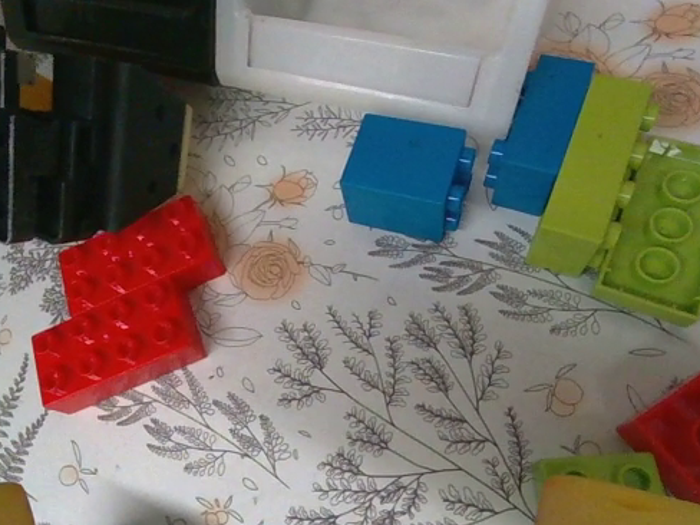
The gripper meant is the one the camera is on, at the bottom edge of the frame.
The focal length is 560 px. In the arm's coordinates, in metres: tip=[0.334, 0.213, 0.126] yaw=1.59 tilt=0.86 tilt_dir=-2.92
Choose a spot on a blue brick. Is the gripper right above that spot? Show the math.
Blue brick: at (406, 180)
Spot straight below the gripper: (357, 519)
Gap right in the image ≈ 0.029 m
Gap up in the image ≈ 0.110 m
Image right, in the arm's axes = (cos(yaw), sin(yaw)) = (cos(1.59), sin(1.59)) = (-0.019, 1.000)
Image up, in the arm's axes = (-sin(yaw), cos(yaw)) = (-1.000, -0.019)
Move = gap right × image right + gap up × image up = 0.029 × (-0.019, 1.000) + 0.110 × (-1.000, -0.019) = (-0.111, 0.027) m
Goal = tip + move = (0.334, 0.213) + (-0.111, 0.027) = (0.223, 0.240) m
Length of the move = √((-0.111)² + 0.027²) = 0.114 m
Lined up (within 0.02 m)? 0.114 ≥ 0.02, so no
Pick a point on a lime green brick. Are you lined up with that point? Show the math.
Lime green brick: at (604, 152)
Spot straight below the gripper: (357, 519)
Gap right in the image ≈ 0.094 m
Gap up in the image ≈ 0.110 m
Image right, in the arm's axes = (cos(yaw), sin(yaw)) = (cos(1.59), sin(1.59)) = (-0.019, 1.000)
Image up, in the arm's axes = (-sin(yaw), cos(yaw)) = (-1.000, -0.019)
Move = gap right × image right + gap up × image up = 0.094 × (-0.019, 1.000) + 0.110 × (-1.000, -0.019) = (-0.112, 0.092) m
Goal = tip + move = (0.334, 0.213) + (-0.112, 0.092) = (0.222, 0.305) m
Length of the move = √((-0.112)² + 0.092²) = 0.145 m
Lined up (within 0.02 m)? 0.145 ≥ 0.02, so no
